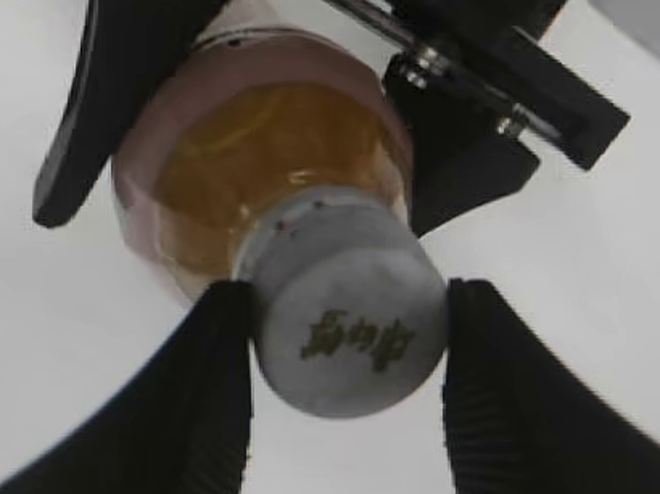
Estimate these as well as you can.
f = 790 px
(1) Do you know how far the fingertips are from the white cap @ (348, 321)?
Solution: about 11 mm
